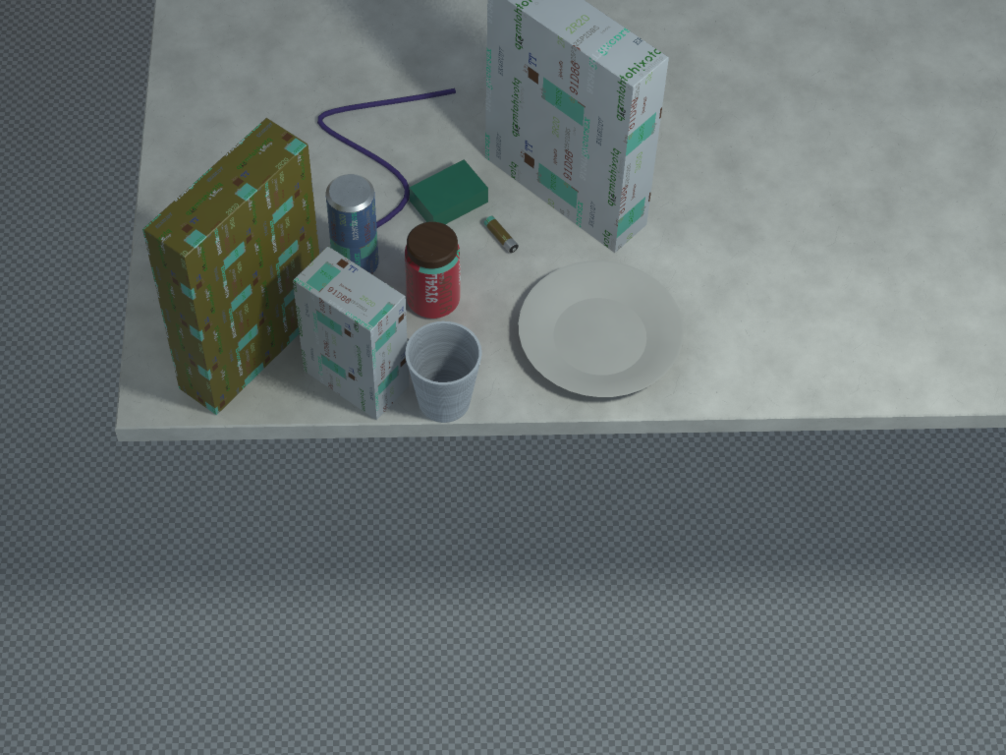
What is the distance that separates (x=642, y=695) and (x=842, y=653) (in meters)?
0.309

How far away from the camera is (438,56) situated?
2378mm

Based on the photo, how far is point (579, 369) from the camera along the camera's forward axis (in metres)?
2.126

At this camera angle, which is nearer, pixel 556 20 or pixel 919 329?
pixel 556 20

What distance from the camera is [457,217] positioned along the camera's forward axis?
2241 millimetres

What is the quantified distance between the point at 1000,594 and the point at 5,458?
1.549m

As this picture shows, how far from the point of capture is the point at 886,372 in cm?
213.6

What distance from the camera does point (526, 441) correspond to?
305.0 cm

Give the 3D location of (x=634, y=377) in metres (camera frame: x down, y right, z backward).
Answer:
(-0.001, 0.144, -2.113)

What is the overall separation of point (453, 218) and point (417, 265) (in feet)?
0.543

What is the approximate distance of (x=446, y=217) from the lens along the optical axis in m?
2.227

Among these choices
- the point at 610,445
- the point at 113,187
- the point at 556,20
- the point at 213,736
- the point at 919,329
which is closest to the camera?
the point at 556,20

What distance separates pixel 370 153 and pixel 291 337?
10.88 inches

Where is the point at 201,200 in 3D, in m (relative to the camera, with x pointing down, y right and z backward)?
(-0.174, -0.295, -1.886)

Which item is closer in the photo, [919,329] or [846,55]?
[919,329]

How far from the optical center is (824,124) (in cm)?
233.0

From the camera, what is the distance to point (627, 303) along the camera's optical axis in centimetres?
217.5
